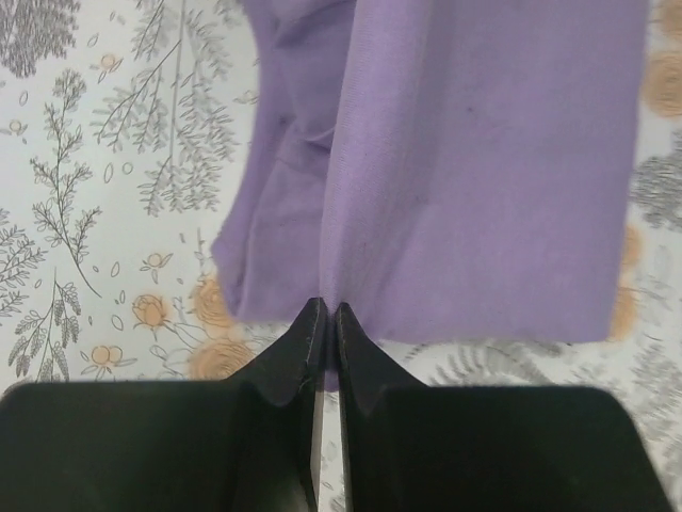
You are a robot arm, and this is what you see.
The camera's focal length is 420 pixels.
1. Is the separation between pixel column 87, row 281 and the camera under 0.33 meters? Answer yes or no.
yes
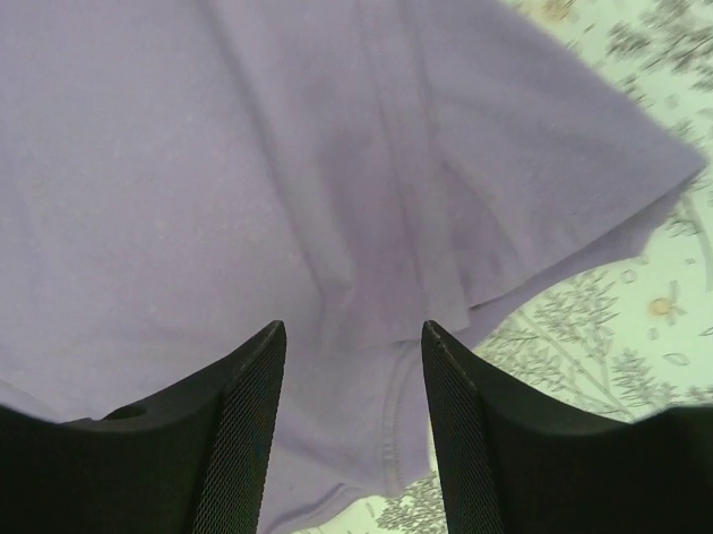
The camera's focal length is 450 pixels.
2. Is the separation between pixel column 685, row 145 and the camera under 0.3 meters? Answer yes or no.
yes
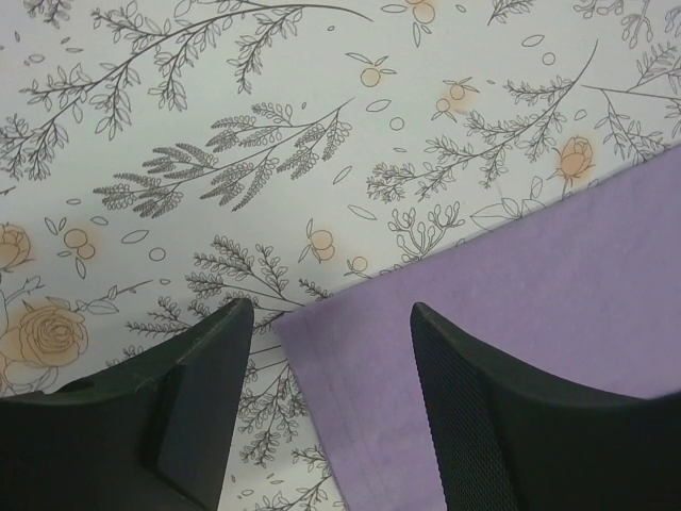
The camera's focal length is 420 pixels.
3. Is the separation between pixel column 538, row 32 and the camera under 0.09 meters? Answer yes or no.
no
